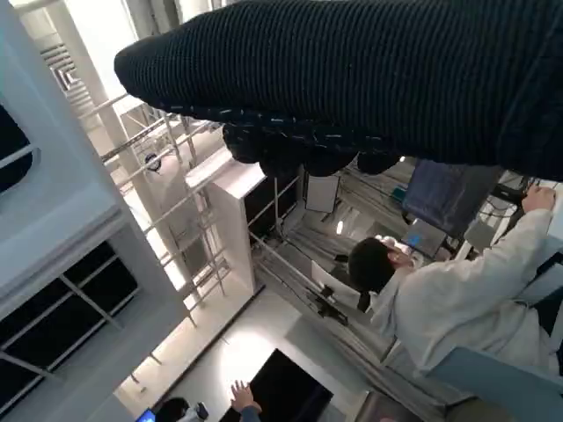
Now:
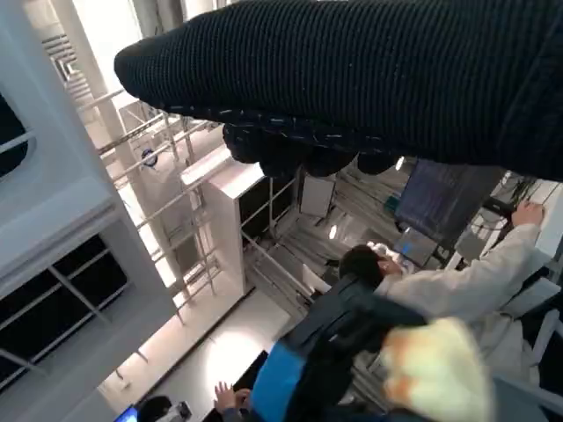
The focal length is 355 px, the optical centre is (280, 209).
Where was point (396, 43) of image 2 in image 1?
on the gripper
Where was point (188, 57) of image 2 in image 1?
on the gripper
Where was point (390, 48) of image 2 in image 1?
on the gripper
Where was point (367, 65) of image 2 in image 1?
on the gripper
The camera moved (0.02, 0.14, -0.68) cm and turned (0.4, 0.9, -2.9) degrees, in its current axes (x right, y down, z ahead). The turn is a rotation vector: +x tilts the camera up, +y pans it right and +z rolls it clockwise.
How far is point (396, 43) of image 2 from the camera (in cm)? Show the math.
Same point in image 1: it moves with the camera, so can't triangulate
Depth ≈ 6.0 cm
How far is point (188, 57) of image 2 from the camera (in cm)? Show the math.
Same point in image 1: it moves with the camera, so can't triangulate
Depth ≈ 7.4 cm
